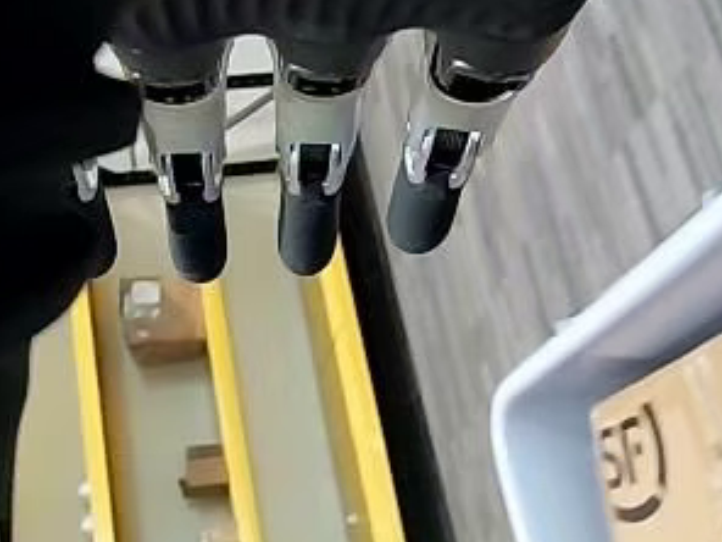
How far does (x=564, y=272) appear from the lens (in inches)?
45.14

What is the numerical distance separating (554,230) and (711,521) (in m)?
0.826

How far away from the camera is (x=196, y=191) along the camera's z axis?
16.7 cm

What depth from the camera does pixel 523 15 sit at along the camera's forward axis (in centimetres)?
9.7

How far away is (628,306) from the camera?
1.210 feet

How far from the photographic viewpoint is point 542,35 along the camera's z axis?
0.343 ft

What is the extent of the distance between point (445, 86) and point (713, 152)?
82.9 centimetres

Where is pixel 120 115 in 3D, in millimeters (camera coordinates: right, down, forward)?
(-19, -12, 63)

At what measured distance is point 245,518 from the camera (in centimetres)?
179.3

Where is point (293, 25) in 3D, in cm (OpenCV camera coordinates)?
(-0.8, -2.7, 9.2)

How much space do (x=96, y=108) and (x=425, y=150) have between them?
10.5 cm

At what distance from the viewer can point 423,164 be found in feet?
0.533

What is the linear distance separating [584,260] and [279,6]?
1.055m

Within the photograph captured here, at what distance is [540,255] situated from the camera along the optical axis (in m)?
1.208

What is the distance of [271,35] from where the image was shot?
0.095m

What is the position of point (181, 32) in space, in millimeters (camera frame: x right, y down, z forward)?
(-21, -27, 92)
